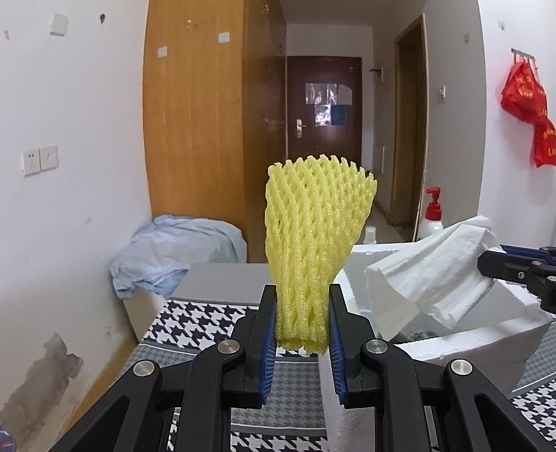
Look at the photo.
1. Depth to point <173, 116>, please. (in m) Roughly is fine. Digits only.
1.35
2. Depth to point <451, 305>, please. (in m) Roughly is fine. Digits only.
0.15
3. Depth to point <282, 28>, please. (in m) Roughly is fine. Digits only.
2.81
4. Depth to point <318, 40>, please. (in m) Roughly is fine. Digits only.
3.24
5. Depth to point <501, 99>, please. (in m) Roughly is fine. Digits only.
1.01
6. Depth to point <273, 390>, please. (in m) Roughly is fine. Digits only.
0.30
